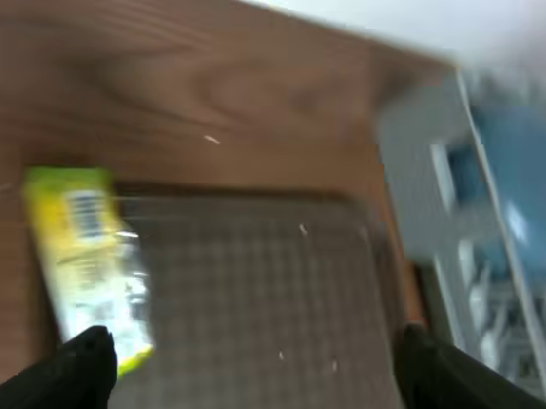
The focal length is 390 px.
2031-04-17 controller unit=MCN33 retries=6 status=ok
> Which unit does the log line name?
Unit MCN33
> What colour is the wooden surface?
The wooden surface is brown.
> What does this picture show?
A blurry close view of a yellow, green and white packet at the left edge of a dark tray on a wooden surface, with a grey container on the right and black gripper tips at the bottom.
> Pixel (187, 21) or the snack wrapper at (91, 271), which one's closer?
the snack wrapper at (91, 271)
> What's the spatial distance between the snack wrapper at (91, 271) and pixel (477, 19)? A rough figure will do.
21 inches
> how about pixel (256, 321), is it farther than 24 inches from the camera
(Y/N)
N
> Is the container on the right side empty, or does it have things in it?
It has things in it.
